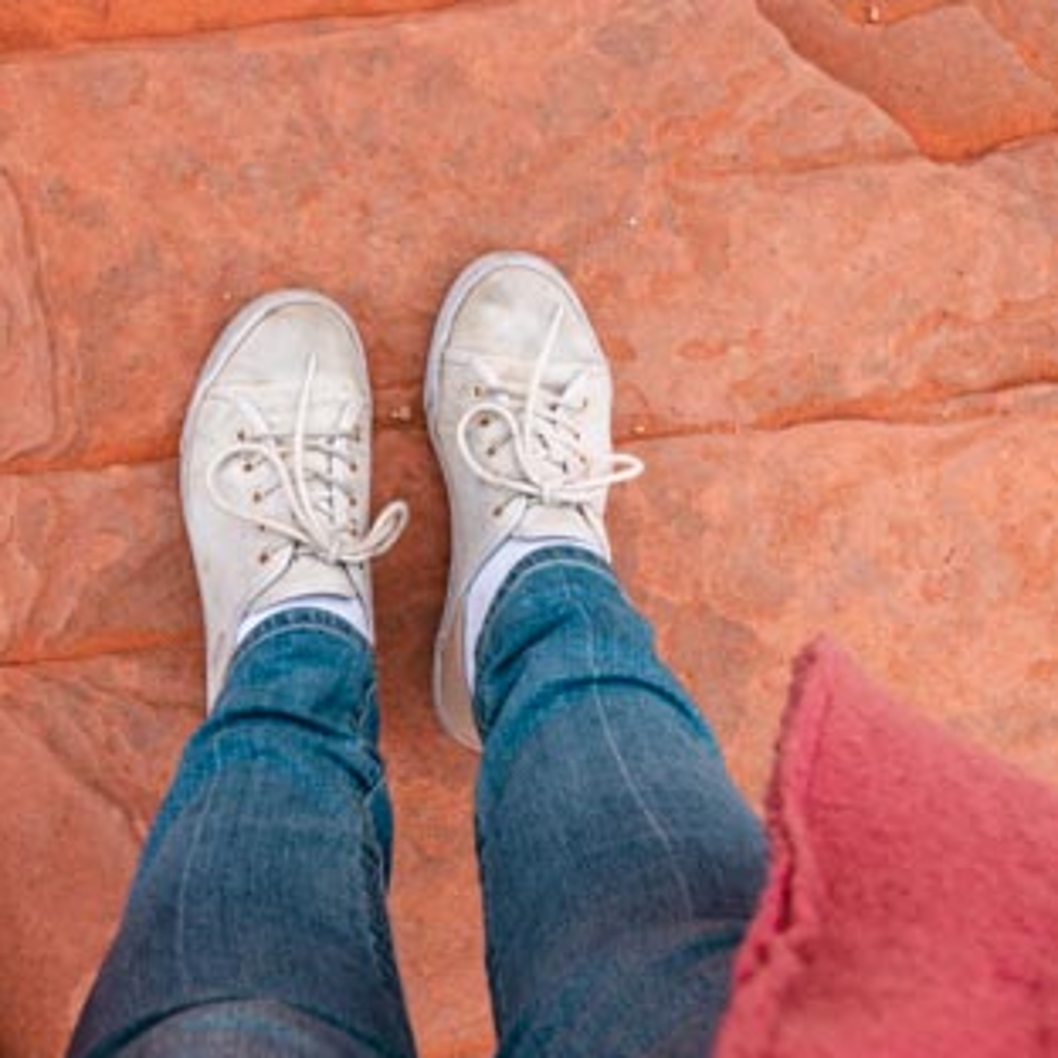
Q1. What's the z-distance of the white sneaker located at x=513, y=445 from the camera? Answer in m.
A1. 0.886

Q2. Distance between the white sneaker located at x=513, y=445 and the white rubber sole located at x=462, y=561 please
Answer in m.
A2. 0.072

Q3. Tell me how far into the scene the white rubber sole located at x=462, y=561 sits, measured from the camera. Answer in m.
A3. 0.917

